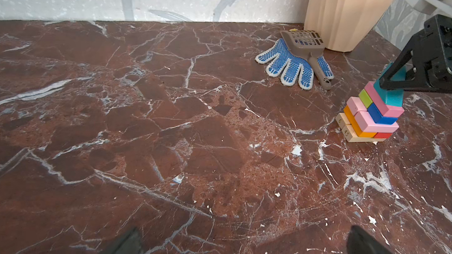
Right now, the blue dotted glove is 40.1 cm from the gripper tips.
